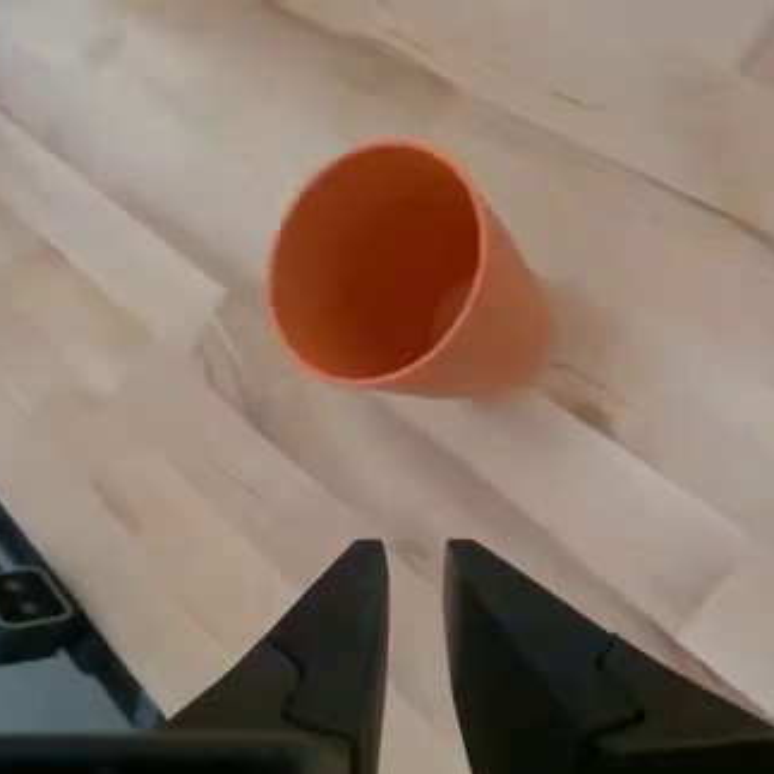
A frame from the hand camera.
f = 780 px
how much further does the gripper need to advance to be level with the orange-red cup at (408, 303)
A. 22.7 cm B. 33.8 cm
A. 22.7 cm
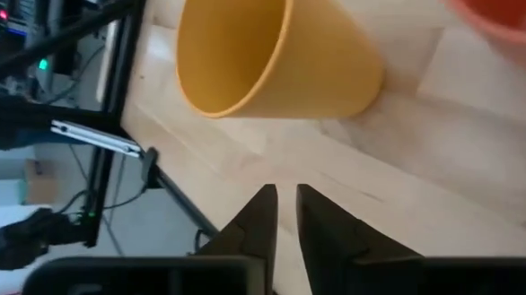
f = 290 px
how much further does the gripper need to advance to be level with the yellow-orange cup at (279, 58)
2.2 cm
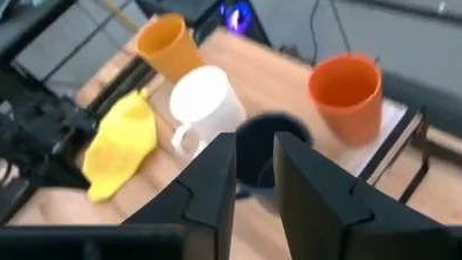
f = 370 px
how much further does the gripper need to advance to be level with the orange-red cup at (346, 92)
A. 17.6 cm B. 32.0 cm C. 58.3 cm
B. 32.0 cm
